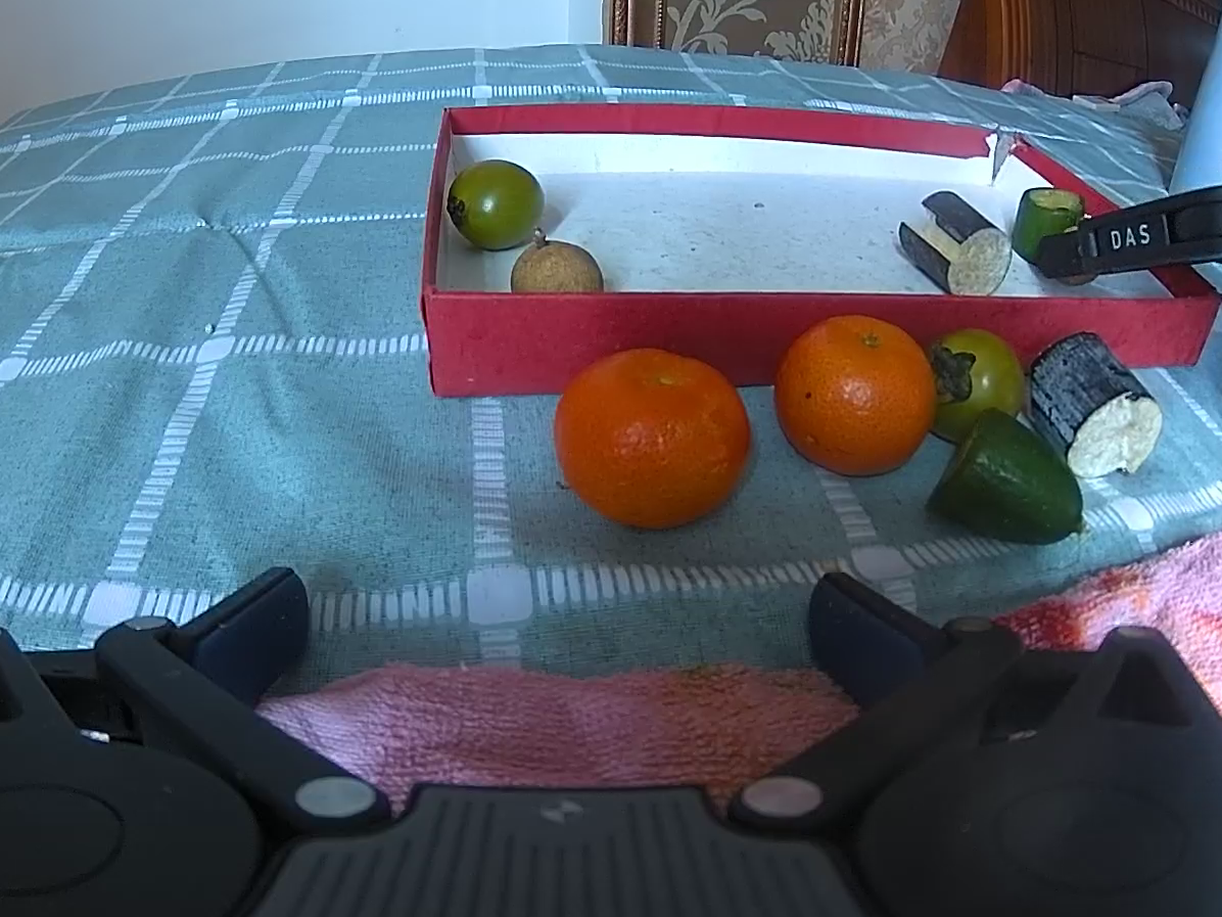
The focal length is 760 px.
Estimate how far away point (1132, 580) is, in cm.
13.2
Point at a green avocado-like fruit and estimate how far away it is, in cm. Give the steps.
Pixel: (498, 205)
Edges: (495, 159), (495, 249)
Span in pixels = 249 - 159 = 90 px
Real span ≈ 3.4 cm
Distance from the camera = focal length × real span / span in pixels = 760 × 3.4 / 90 = 28.7 cm
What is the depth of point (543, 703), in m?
0.12
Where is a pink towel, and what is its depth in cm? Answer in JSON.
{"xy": [418, 736], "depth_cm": 11.2}
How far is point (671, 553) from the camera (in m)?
0.17
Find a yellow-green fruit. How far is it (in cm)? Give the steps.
Pixel: (555, 265)
Edges: (517, 260), (595, 260)
Span in pixels = 595 - 517 = 78 px
Real span ≈ 2.4 cm
Distance from the camera = focal length × real span / span in pixels = 760 × 2.4 / 78 = 23.4 cm
